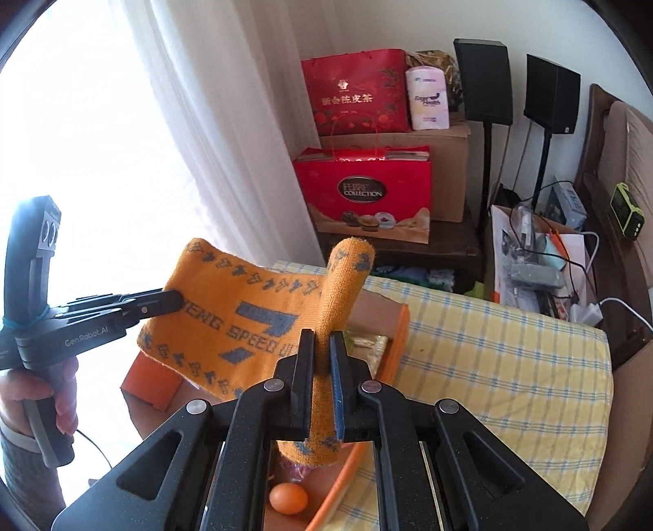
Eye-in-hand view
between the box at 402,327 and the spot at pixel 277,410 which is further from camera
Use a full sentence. Given the box at 402,327 and the spot at pixel 277,410, the farther one from the lens is the box at 402,327.
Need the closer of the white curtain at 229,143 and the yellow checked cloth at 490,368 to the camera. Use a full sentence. Of the white curtain at 229,143 and the yellow checked cloth at 490,368, the lower depth value goes to the yellow checked cloth.
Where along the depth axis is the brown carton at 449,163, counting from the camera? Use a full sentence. Along the camera's viewing axis, the brown carton at 449,163 is 504 mm out.
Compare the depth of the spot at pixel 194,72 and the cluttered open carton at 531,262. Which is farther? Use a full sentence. Of the spot at pixel 194,72 and the cluttered open carton at 531,262, the more remote from the camera is the cluttered open carton at 531,262.
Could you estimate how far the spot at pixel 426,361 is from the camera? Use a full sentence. In this image, the depth of the spot at pixel 426,361 is roughly 260 mm.
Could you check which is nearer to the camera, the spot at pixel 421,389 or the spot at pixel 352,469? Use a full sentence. Of the spot at pixel 421,389 and the spot at pixel 352,469, the shallower in depth is the spot at pixel 352,469.
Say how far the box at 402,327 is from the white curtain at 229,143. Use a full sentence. Measured point to point, the box at 402,327 and the white curtain at 229,143 are 383 mm apart.
